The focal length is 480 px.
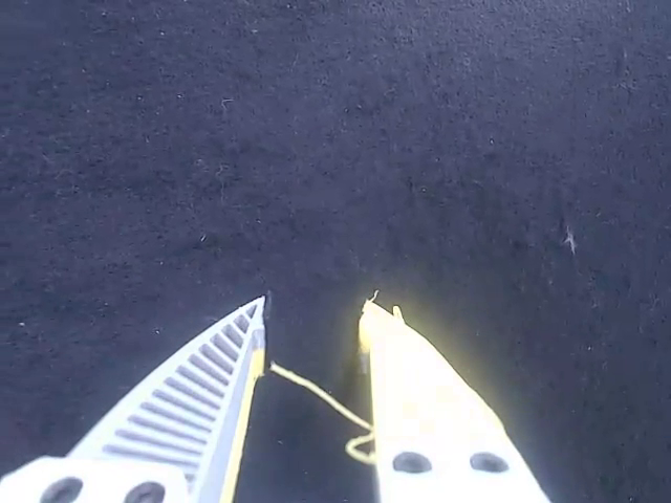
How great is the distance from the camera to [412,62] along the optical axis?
0.808ft

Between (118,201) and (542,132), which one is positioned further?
(542,132)

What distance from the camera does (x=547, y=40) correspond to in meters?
0.279

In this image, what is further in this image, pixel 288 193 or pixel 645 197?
pixel 645 197

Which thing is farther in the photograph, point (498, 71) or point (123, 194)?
point (498, 71)

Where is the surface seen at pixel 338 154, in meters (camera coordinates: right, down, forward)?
(0.007, -0.043, 0.224)

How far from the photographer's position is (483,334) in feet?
0.755

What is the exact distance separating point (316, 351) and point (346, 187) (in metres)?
0.076

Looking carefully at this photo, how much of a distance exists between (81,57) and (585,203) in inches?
10.24

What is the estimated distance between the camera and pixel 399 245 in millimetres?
225

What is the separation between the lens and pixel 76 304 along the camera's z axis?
0.180 metres

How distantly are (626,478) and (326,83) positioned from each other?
0.249 meters

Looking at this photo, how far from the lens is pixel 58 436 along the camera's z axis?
171 mm

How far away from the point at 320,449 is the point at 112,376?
0.087 meters

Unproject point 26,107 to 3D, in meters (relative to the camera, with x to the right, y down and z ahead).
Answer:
(-0.116, -0.054, 0.188)

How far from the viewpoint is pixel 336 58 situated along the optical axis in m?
0.233

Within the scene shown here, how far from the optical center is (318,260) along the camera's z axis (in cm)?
21.1

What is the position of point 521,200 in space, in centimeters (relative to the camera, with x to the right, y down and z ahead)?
(10.5, -2.3, 25.1)

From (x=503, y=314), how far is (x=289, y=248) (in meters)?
0.112

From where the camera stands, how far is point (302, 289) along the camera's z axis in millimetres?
207
